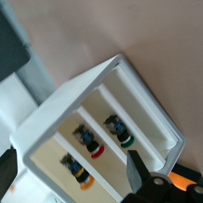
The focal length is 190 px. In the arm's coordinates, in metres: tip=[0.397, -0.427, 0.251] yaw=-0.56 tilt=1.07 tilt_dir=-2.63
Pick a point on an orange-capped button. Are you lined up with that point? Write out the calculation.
Orange-capped button: pixel (80, 176)
Spot straight below the gripper: (189, 22)
Offset right in the image ≈ -0.017 m
Offset up in the image ≈ -0.238 m
Image right, in the arm's axes = (cos(yaw), sin(yaw)) = (cos(-0.56), sin(-0.56)) = (0.847, -0.531)
Image up, in the arm's axes = (-sin(yaw), cos(yaw)) = (0.531, 0.847)
Move = offset right × image right + offset up × image up = -0.017 × (0.847, -0.531) + (-0.238) × (0.531, 0.847) = (-0.141, -0.193) m
Goal = tip + move = (0.397, -0.427) + (-0.141, -0.193) = (0.256, -0.620) m
Length of the move = √((-0.141)² + (-0.193)²) = 0.239 m
Lined up (within 0.02 m)? 0.239 ≥ 0.02, so no
